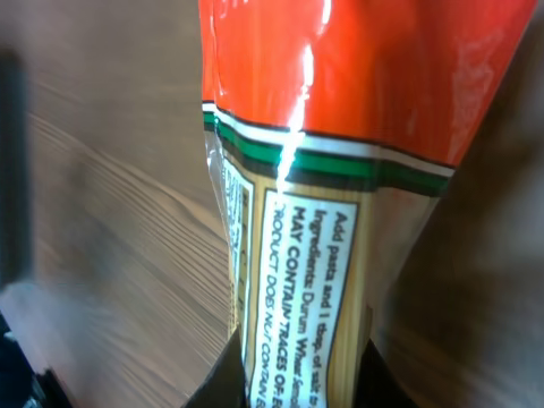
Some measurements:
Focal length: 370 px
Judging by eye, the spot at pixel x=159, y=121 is 28.8cm from the camera.
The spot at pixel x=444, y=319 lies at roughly 15.1cm from the camera.
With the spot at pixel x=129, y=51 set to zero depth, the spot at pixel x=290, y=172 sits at -25.8cm.
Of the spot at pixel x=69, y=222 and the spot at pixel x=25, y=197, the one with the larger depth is the spot at pixel x=25, y=197.
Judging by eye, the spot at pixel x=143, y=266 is 32.9cm from the camera.
